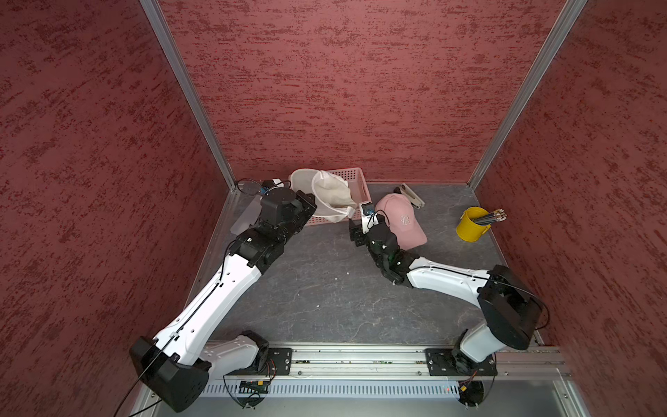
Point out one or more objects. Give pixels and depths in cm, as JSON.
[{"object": "yellow pencil cup", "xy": [468, 230], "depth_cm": 97.1}]
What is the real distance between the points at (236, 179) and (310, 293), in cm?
70.8
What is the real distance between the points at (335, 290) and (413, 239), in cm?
38.0
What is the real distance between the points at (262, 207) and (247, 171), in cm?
80.8
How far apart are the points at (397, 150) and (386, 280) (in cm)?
56.3
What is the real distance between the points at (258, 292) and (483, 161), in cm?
109.6
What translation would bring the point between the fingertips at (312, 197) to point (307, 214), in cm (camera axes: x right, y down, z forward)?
-0.1, 4.8, -9.2
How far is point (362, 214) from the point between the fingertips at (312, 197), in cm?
15.4
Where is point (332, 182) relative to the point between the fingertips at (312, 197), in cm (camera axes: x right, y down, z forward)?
5.4, -5.4, 14.0
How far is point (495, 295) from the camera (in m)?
0.45
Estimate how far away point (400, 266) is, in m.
0.65
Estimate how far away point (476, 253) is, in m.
1.01
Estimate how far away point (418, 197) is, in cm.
114.4
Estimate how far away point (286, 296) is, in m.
0.88
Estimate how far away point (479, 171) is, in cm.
118.8
